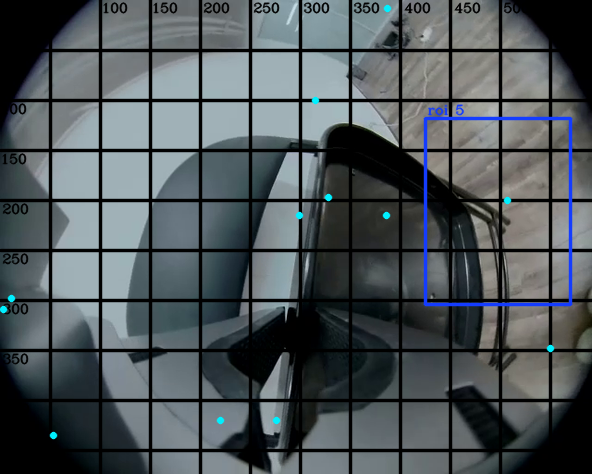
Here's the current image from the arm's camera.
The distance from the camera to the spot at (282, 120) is 362 mm.
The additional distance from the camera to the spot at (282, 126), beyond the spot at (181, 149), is 129 mm.
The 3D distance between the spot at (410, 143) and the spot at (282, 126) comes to 975 mm.
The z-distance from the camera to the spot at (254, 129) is 308 mm.
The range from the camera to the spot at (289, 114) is 389 mm.
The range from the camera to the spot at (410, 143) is 715 mm.
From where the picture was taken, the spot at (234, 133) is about 281 mm away.
